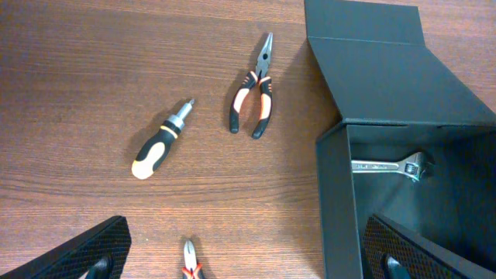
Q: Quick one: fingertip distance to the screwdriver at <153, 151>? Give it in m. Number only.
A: 0.225
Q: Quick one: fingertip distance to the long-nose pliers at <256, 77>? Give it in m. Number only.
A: 0.279
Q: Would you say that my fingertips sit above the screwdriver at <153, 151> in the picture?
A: no
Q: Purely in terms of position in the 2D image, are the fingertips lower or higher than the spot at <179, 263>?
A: higher
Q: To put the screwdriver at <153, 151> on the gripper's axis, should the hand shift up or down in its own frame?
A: down
